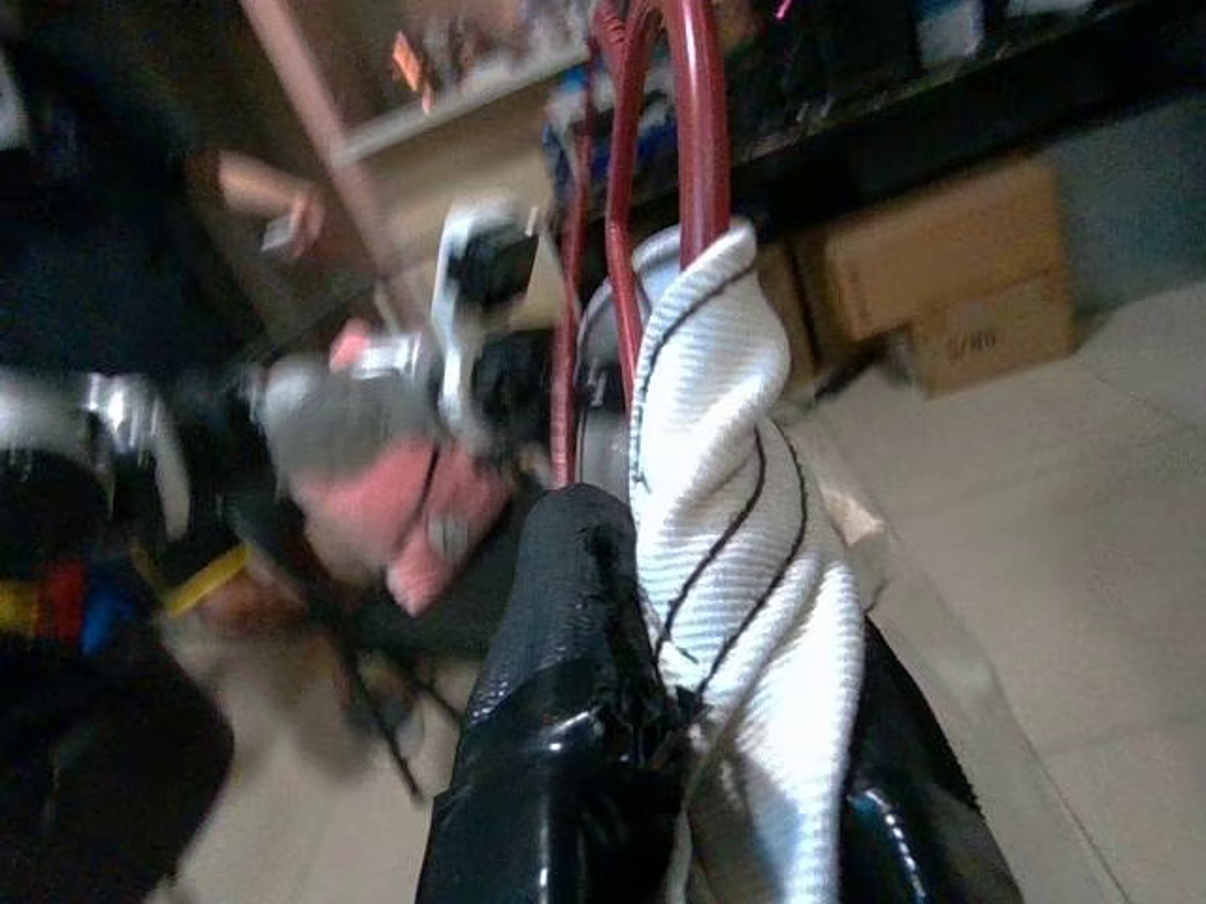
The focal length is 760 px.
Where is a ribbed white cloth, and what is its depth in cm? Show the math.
Pixel: (747, 579)
Edge pixels: (639, 576), (842, 557)
Span in the image = sqrt((842 - 639)**2 + (576 - 557)**2) = 204 px
Actual span ~ 1.7 cm
Distance from the camera = focal length * actual span / span in the image = 760 * 1.7 / 204 = 6.3 cm
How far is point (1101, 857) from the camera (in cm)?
81.6
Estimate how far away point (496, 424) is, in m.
0.42
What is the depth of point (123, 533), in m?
0.35
